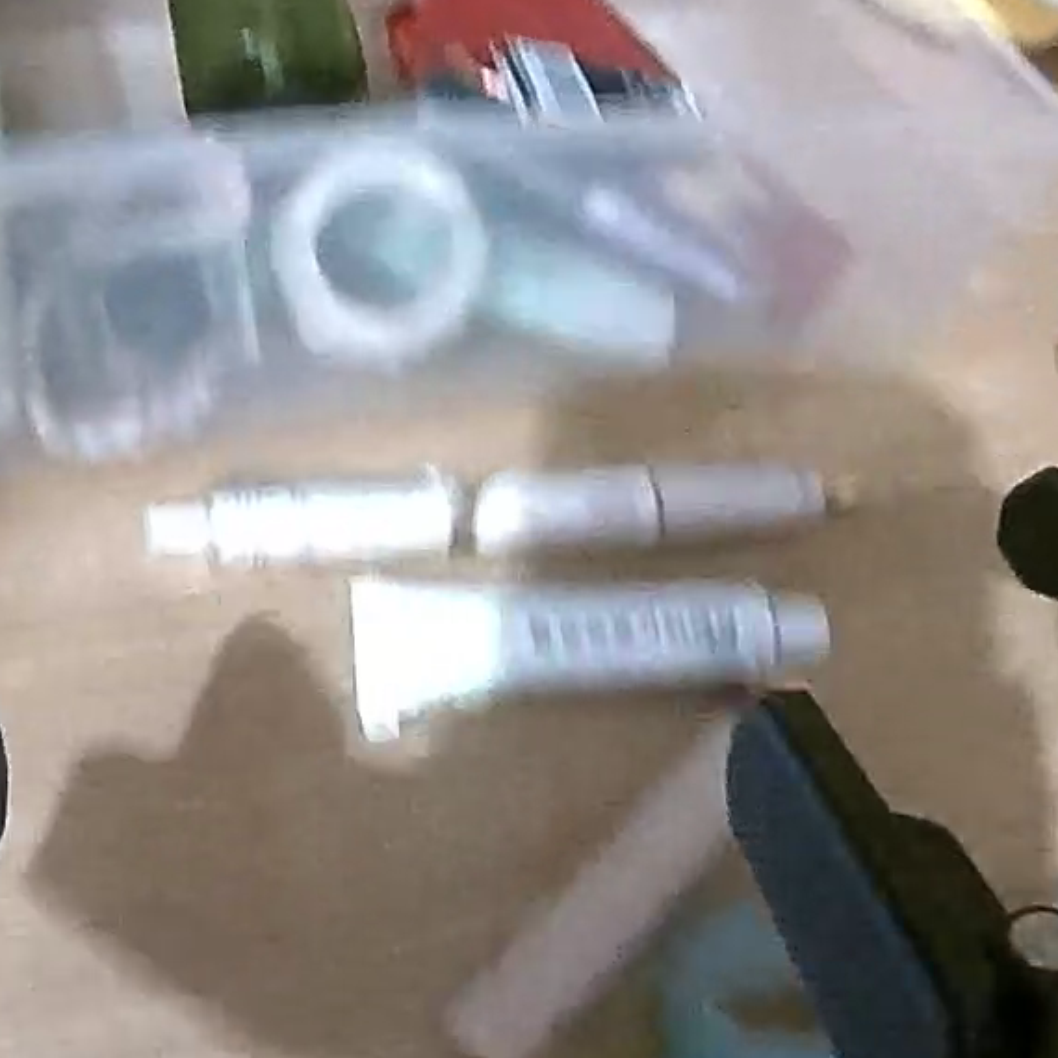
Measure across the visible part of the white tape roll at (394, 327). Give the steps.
Real size ≈ 3.4 cm
Edges: (280, 297), (480, 211)
Size in the image = √((480 - 280)² + (297 - 211)²) = 218 px
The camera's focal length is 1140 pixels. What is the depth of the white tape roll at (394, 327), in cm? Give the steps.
Distance from the camera = focal length × real size / size in the image = 1140 × 3.4 / 218 = 17.8 cm
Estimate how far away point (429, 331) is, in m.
0.201
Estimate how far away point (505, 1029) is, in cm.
14.7
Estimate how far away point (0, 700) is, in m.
0.173
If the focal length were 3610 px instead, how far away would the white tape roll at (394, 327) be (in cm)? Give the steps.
Distance from the camera = focal length × real size / size in the image = 3610 × 3.4 / 218 = 56.3 cm
